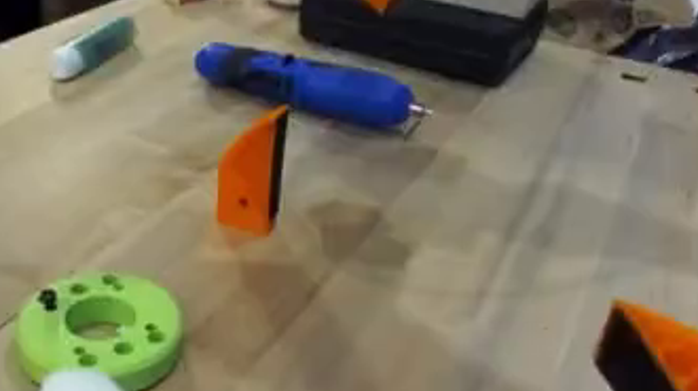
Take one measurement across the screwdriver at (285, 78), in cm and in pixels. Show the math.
Actual size ≈ 22.1 cm
Edge pixels: (195, 58), (428, 112)
Apparent size = √((428 - 195)² + (112 - 58)²) = 239 px
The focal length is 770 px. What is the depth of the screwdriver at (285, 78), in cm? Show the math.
Depth = focal length · actual size / apparent size = 770 · 22.1 / 239 = 71.2 cm
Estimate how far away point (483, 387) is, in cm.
42.2
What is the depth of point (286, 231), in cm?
53.5
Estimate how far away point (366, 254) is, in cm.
52.0
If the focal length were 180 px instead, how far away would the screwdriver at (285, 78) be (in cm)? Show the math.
Depth = focal length · actual size / apparent size = 180 · 22.1 / 239 = 16.6 cm
